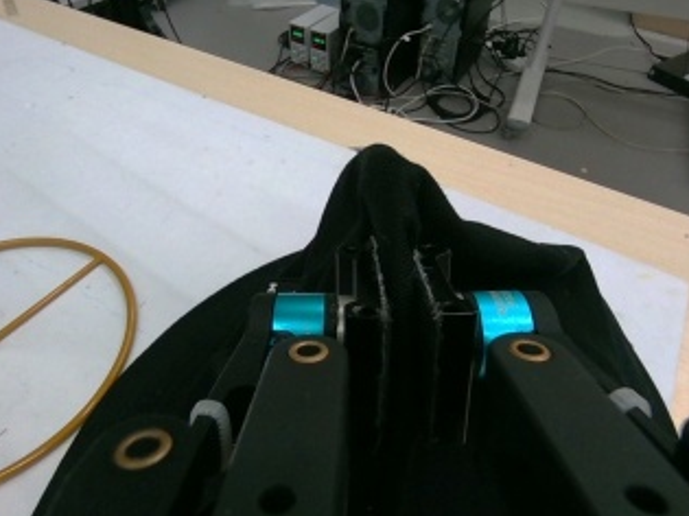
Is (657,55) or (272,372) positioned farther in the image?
(657,55)

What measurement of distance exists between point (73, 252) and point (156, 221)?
0.054 metres

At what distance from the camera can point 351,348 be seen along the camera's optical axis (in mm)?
80

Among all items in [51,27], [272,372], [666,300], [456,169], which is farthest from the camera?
[51,27]

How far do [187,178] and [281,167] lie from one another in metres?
0.069

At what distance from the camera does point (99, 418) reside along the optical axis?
8.57 inches

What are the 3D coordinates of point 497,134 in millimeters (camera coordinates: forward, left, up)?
(1521, -488, 395)

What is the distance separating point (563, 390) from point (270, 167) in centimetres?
32.0

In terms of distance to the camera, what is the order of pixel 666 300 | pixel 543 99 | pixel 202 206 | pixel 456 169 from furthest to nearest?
pixel 543 99 → pixel 456 169 → pixel 202 206 → pixel 666 300

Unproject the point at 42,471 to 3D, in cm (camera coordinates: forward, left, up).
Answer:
(21.1, 13.6, -9.6)

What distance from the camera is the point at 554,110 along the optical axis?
5.331ft

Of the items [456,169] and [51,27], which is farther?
[51,27]

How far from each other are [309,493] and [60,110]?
461 mm

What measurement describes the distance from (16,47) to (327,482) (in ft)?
1.994

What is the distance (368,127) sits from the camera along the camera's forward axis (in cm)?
41.7

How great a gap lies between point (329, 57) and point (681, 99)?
1.253 metres

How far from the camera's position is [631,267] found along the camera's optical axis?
297 millimetres

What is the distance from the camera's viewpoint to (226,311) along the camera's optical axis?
0.258 metres

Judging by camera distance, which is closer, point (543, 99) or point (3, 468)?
point (3, 468)

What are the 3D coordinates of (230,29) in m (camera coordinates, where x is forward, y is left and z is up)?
(2.029, 0.490, 0.984)

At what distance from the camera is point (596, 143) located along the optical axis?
4.923 ft

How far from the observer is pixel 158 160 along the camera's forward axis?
0.363m

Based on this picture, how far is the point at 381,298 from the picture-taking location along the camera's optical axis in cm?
8.7
